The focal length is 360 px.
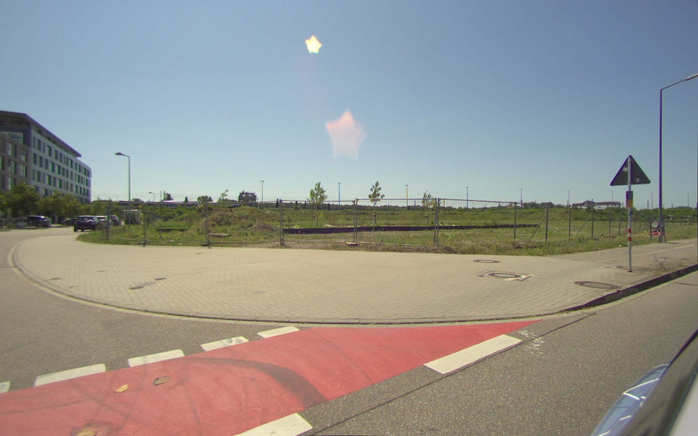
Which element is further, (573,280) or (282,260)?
(282,260)

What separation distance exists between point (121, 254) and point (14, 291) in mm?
6860

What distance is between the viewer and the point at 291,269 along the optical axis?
30.3 feet

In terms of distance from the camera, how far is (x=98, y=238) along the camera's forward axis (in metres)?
19.1

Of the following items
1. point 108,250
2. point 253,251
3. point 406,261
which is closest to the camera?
point 406,261

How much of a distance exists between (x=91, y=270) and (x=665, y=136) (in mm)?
27344

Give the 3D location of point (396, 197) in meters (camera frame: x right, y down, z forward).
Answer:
(2.15, -0.65, 14.73)

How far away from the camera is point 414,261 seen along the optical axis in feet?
34.2

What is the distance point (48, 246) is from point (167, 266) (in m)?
10.6

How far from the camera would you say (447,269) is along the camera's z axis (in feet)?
29.0

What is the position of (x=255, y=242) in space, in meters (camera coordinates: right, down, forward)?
(-4.33, 1.35, 17.65)

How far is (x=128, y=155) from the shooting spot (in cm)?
3614

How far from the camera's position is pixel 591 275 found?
803cm

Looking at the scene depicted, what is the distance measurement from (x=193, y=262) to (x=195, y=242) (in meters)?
6.34

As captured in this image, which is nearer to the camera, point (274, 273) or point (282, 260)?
point (274, 273)

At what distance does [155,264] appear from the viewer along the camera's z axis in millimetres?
10982

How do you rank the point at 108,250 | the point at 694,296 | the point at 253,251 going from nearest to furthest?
1. the point at 694,296
2. the point at 253,251
3. the point at 108,250

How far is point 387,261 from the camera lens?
10.6 m

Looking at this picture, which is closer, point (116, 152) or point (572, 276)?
point (572, 276)

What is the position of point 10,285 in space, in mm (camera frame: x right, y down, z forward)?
(-7404, 1532, 7998)

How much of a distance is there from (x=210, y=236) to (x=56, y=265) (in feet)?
27.9

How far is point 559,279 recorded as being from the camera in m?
7.54

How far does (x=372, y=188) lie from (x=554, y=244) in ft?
110
